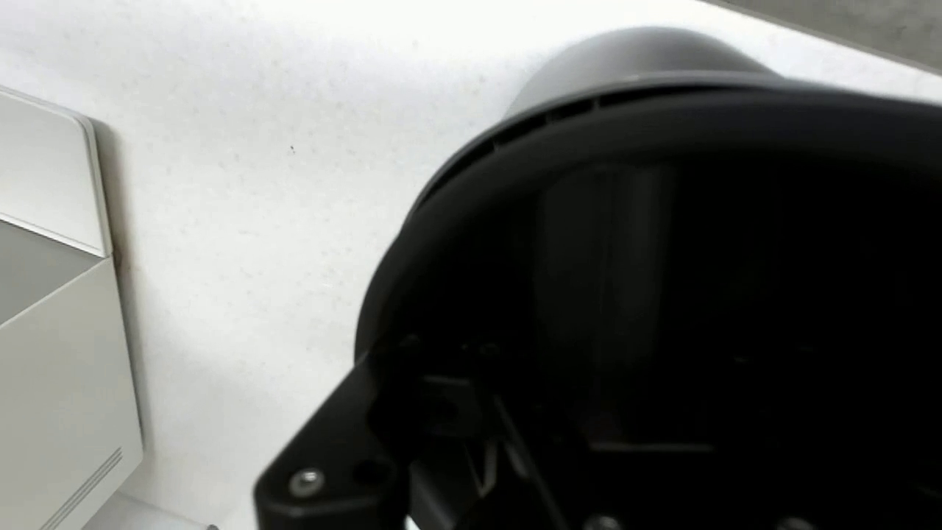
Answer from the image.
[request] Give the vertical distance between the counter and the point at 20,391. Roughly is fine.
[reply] Around 4 inches
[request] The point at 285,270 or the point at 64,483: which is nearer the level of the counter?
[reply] The point at 285,270
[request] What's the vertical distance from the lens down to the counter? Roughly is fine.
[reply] Around 11 inches
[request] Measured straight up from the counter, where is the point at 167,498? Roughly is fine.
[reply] Around 0 inches
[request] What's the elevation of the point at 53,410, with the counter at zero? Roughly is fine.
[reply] Around 3 inches
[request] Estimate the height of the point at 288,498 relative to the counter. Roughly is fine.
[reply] Around 9 inches
